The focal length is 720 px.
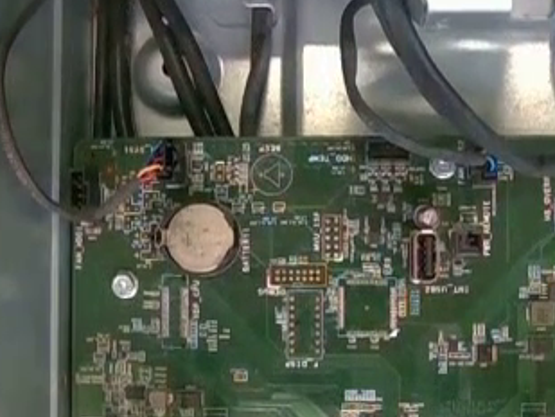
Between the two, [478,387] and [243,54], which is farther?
[243,54]

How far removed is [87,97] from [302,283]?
9.0cm

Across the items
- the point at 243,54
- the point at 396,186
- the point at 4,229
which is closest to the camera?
the point at 4,229

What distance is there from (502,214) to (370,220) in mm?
39

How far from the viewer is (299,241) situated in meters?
0.212

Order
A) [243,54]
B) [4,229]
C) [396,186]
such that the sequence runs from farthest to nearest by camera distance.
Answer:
[243,54], [396,186], [4,229]

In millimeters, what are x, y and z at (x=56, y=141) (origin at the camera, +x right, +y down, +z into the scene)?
(-64, -19, 214)

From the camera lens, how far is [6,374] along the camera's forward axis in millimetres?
187

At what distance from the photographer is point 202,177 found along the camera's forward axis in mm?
216

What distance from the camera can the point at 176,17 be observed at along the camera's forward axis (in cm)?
22.7

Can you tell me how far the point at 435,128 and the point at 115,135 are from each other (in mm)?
102

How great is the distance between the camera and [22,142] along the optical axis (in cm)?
19.6

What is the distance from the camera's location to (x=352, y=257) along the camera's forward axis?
20.9 cm

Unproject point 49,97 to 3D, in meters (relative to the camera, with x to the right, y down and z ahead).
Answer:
(-0.065, -0.031, 0.212)

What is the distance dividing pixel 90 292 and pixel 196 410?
0.156 ft

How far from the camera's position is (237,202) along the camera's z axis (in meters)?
0.215

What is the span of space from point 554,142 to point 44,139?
0.147 m

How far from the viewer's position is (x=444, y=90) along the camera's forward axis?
155 millimetres

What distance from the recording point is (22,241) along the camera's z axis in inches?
7.74

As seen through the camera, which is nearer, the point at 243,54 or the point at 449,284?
the point at 449,284

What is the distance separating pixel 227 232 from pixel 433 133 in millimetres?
69

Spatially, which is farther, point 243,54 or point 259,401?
point 243,54

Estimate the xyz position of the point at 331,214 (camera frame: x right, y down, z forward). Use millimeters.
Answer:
(16, 2, 211)
